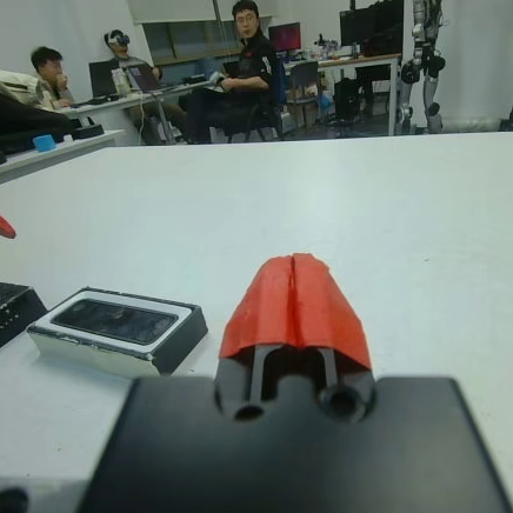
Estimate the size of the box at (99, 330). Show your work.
Physical size ~ 10.8 cm
Opposite edges: (37, 320), (195, 346)
Size in the image = sqrt((195 - 37)**2 + (346 - 320)**2) = 160 px
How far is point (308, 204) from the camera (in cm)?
40.6
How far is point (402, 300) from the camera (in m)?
0.242
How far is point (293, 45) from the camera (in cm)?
334.9
